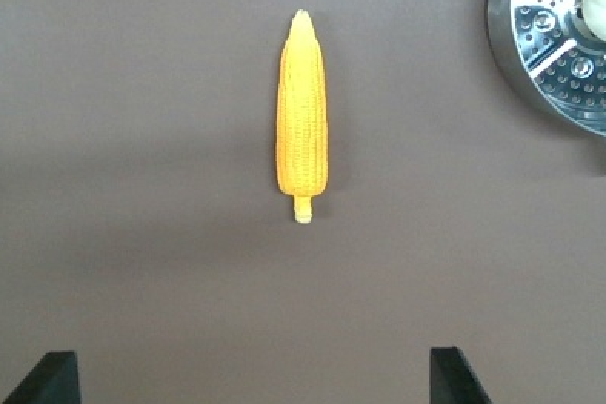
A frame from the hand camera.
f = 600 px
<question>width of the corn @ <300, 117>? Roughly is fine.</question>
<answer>0.05 meters</answer>
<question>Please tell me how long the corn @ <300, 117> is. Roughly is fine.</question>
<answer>around 0.21 meters</answer>
